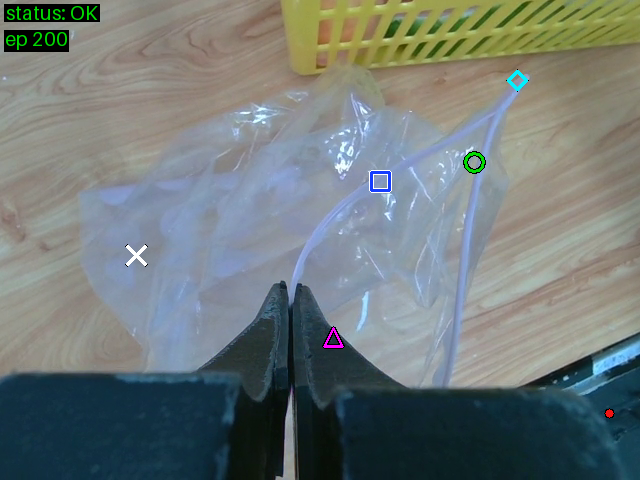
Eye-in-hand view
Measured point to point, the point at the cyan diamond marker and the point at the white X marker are 34.8cm apart.
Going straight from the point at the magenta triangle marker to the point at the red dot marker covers 38.6cm.
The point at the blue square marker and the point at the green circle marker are 8.0cm apart.
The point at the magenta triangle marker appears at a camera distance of 10.0cm.
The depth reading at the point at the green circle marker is 36.7cm.
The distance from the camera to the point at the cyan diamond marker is 37.4cm.
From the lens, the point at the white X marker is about 33.6cm away.
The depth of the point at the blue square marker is 36.0cm.
